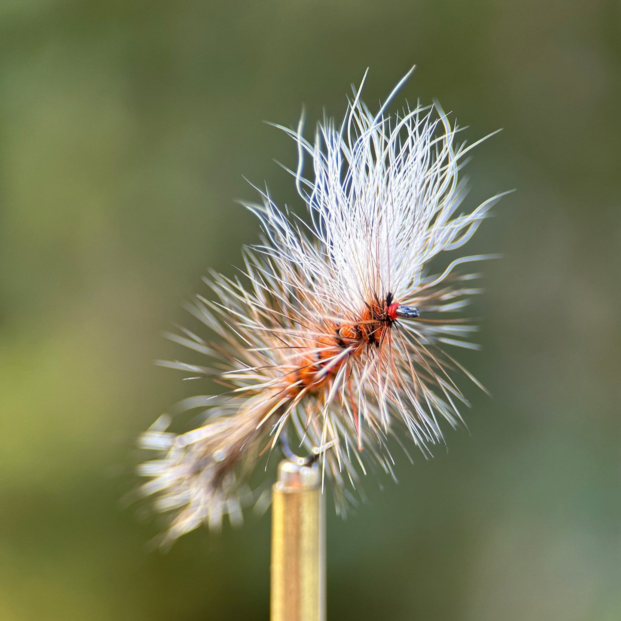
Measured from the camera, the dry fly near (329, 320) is 4.2 centimeters away.
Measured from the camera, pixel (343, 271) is 4.2 centimeters away.
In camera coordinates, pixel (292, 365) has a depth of 4.3 centimeters.
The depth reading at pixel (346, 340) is 4.1 centimeters.
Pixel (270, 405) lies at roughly 4.3 centimeters from the camera.
